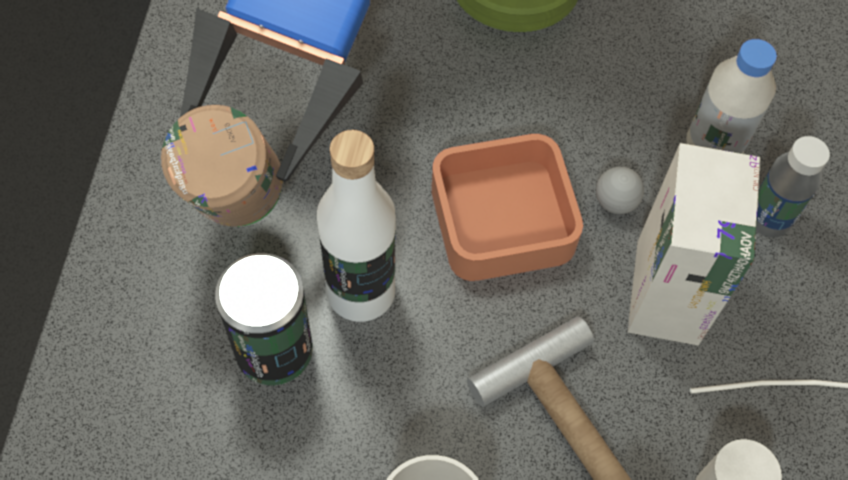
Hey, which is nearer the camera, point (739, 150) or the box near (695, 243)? The box near (695, 243).
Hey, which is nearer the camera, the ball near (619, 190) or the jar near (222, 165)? The jar.
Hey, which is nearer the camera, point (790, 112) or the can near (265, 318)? The can near (265, 318).
